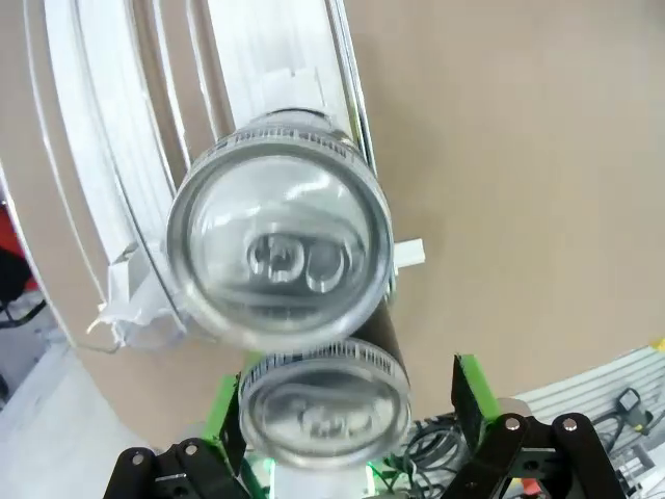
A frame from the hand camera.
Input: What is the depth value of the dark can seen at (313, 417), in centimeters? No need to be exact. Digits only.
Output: 11
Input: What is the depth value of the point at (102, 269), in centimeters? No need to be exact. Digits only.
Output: 24
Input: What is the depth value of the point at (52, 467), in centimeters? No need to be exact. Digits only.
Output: 92
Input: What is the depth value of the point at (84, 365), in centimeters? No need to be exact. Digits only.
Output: 28
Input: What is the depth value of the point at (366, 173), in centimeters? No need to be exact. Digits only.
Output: 8
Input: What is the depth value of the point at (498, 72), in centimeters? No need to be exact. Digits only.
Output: 20
